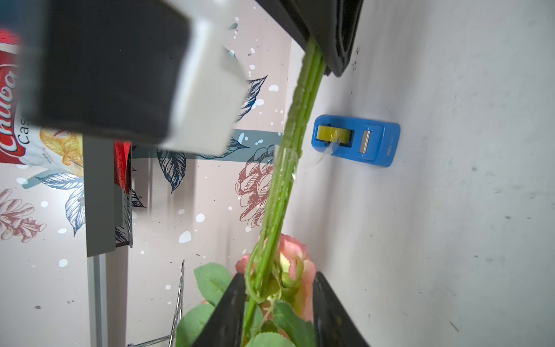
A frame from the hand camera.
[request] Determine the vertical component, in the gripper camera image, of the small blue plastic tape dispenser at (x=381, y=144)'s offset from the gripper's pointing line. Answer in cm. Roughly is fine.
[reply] Up by 1 cm
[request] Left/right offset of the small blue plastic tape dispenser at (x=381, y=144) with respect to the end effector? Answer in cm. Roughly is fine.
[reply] Right by 12 cm
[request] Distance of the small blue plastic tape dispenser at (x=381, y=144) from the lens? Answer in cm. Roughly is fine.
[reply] 23 cm
